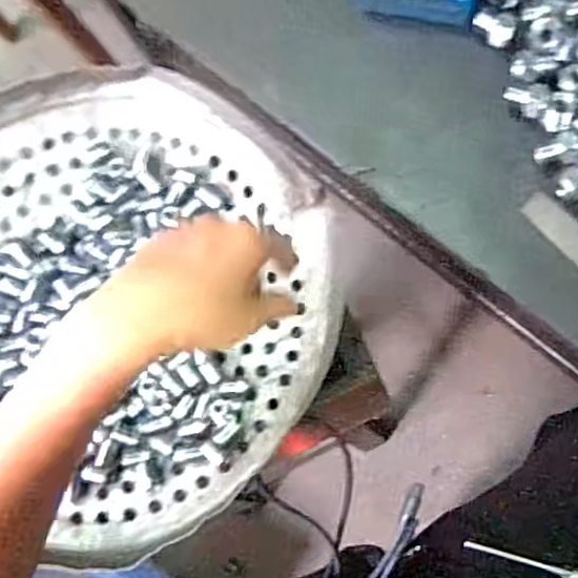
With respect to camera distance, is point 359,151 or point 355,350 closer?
point 359,151

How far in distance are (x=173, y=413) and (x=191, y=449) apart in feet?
0.110

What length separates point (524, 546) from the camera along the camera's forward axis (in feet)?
1.698

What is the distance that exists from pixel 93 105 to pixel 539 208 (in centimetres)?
38.4

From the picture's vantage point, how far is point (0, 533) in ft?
1.012

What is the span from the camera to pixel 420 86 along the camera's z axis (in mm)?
499

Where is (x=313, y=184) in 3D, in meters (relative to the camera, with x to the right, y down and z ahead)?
(0.025, -0.075, 0.524)

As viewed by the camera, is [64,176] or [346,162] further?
[64,176]

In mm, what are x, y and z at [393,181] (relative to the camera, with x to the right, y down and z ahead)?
(81, -75, 494)

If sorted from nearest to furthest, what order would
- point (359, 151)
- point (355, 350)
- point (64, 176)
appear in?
point (359, 151)
point (64, 176)
point (355, 350)

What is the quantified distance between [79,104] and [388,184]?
281 mm

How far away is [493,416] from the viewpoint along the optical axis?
38.41 inches

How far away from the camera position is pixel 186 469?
50.7 cm

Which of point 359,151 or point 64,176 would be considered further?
point 64,176

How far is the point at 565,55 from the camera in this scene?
18.11 inches

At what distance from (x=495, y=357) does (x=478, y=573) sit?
0.510 metres

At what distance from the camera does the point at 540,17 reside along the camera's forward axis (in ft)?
1.531

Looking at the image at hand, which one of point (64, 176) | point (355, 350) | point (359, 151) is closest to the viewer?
point (359, 151)

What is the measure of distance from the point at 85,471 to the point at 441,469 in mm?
610

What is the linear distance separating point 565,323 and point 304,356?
0.653ft

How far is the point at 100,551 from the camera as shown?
1.680 feet

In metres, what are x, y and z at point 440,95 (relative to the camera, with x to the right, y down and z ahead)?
(0.115, -0.137, 0.493)

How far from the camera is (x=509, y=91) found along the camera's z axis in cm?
47.0
